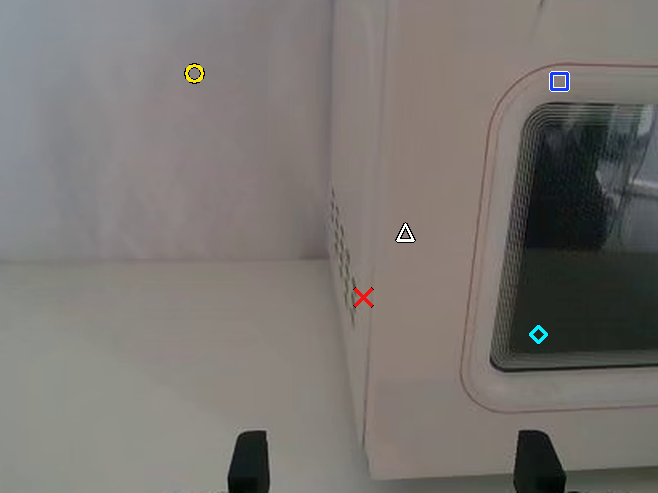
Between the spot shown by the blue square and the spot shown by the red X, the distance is 13 cm.
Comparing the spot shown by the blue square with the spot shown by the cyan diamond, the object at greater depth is the spot shown by the cyan diamond.
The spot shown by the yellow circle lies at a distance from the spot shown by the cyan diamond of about 35 cm.
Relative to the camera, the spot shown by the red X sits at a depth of 31 cm.
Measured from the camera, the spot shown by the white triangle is 26 cm away.
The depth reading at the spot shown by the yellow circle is 51 cm.
